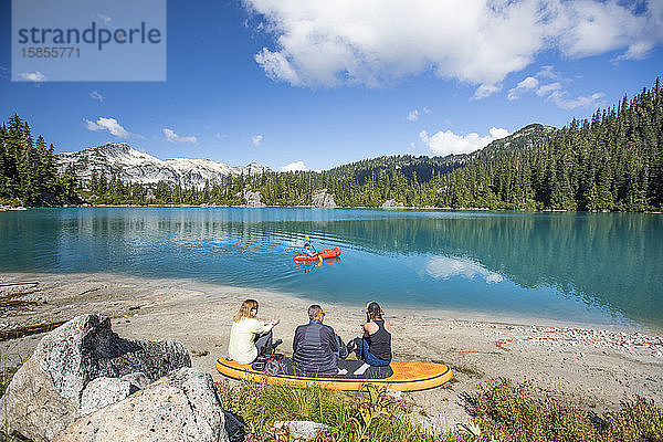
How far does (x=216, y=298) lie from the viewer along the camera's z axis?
744 inches

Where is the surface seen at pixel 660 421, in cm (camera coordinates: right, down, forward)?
(534, 326, 527)

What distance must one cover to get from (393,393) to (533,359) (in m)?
6.41

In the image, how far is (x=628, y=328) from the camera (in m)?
15.5

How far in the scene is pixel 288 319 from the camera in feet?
48.9

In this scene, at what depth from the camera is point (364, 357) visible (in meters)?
8.47

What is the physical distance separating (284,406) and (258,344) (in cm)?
337

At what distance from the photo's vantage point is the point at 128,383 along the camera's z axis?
3.78 meters

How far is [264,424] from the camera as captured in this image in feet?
14.8

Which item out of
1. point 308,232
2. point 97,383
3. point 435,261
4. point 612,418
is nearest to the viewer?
point 97,383

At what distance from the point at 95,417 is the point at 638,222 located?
104 m

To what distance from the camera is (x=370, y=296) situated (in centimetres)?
2081

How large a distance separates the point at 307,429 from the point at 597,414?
7116 millimetres

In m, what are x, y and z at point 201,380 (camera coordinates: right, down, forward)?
(-1.39, 1.71, 3.47)

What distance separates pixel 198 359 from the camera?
392 inches

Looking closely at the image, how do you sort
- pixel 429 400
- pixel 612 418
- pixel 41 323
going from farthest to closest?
pixel 41 323, pixel 429 400, pixel 612 418

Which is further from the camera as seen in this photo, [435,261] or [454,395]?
[435,261]

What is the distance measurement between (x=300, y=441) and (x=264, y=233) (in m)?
50.9

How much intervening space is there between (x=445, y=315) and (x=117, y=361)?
15816mm

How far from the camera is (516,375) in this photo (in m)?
9.46

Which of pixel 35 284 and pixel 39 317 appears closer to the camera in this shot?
pixel 39 317

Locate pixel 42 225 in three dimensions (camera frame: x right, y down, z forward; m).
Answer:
(-46.59, 0.80, 52.34)

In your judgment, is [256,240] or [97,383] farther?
[256,240]
